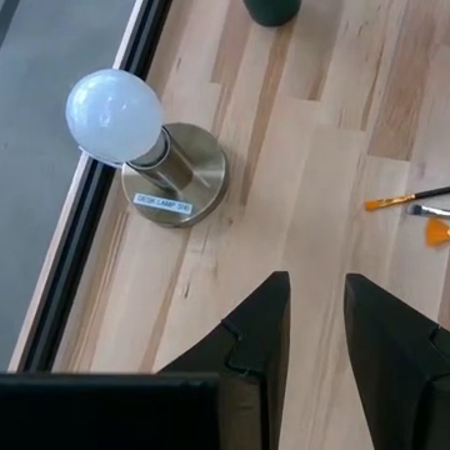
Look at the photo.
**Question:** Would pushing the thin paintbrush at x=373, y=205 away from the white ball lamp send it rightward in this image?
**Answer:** yes

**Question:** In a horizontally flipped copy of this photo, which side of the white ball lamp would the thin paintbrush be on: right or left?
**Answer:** left

